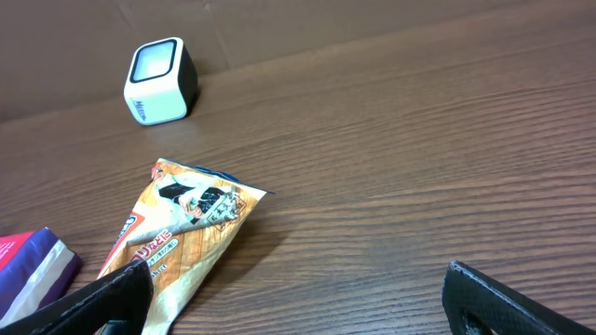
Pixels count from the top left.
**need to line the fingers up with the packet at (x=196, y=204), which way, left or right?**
Left.

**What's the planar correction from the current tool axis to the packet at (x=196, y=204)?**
72 millimeters left, then 43 millimeters down.

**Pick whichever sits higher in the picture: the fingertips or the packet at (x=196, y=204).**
The packet at (x=196, y=204).

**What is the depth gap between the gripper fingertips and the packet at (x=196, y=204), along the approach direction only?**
113 millimeters.

